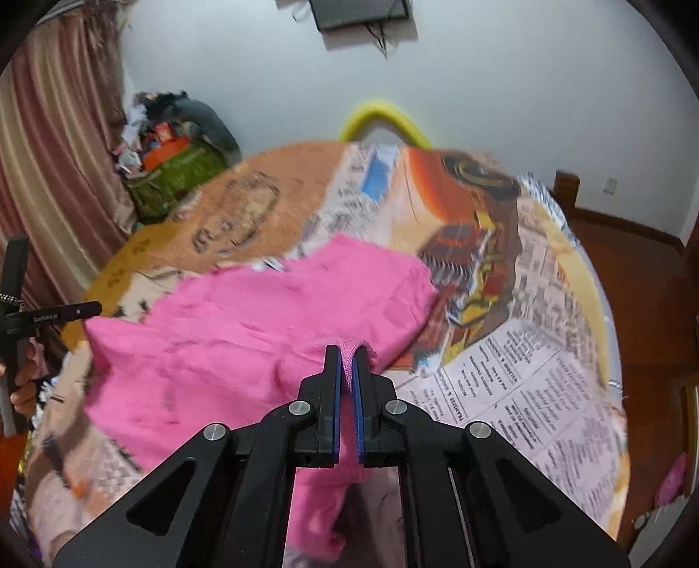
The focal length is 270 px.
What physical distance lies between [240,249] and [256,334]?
27.7cm

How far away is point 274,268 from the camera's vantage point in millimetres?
296

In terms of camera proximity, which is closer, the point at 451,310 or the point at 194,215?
the point at 451,310

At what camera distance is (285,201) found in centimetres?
45.9

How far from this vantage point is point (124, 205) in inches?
50.49

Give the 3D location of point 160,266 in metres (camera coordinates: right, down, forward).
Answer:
(-0.384, -0.053, 0.480)

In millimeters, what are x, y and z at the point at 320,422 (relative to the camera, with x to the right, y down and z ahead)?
(-6, 39, 74)

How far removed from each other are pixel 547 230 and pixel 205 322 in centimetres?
45.8

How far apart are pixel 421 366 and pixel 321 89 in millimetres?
1320

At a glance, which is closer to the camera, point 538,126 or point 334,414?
point 334,414

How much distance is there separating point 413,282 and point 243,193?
18.42 inches

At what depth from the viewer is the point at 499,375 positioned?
15.4 cm

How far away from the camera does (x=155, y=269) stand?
47.8 centimetres

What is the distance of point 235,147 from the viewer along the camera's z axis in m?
1.378

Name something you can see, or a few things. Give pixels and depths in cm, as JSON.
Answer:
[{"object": "poster-covered worktop", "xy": [502, 306], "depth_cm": 19.4}, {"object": "pink garment", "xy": [262, 315], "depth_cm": 24.1}]

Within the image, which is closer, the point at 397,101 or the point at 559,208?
the point at 559,208

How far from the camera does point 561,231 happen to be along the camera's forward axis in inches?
12.27

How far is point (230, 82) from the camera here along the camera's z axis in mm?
1057
